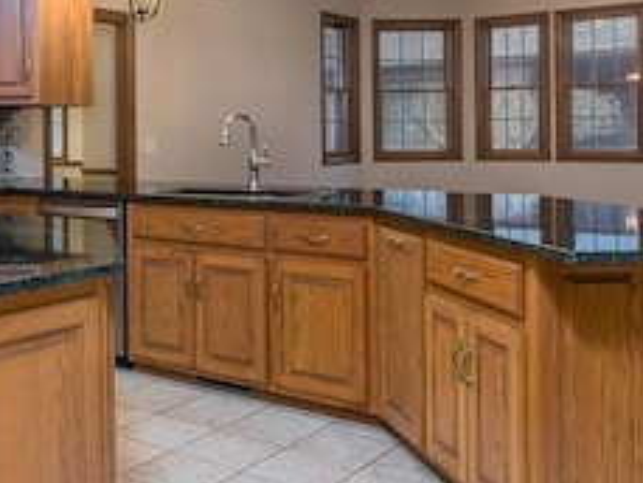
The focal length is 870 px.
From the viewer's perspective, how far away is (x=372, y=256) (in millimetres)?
3568

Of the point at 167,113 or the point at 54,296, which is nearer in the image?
the point at 54,296

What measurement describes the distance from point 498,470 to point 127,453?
127cm

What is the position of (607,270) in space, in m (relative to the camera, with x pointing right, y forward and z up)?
(0.71, 2.56, -0.06)

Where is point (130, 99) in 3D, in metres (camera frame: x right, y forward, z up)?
(-1.33, 5.94, 0.99)

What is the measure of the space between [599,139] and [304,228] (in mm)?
5967

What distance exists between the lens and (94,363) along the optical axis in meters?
1.91

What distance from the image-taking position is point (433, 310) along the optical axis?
313cm

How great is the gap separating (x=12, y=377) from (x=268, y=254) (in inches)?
84.5

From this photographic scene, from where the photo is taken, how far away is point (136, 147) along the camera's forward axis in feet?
19.7

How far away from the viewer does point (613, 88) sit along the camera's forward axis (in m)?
8.88

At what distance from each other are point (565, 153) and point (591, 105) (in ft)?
1.63

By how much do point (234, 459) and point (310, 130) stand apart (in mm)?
5319

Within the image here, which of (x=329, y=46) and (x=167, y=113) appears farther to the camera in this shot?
(x=329, y=46)

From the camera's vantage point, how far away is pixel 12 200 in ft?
15.0

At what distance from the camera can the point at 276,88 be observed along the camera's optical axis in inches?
301

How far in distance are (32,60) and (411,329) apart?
2.56m

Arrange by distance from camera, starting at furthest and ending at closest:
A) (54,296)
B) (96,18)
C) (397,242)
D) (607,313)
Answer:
(96,18) → (397,242) → (607,313) → (54,296)

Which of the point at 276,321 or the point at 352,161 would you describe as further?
the point at 352,161

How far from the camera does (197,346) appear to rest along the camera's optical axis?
4053mm

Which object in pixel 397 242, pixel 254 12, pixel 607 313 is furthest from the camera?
pixel 254 12

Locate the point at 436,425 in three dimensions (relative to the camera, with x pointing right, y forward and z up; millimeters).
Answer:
(343, 3153, -592)

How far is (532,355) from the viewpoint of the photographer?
2588 mm
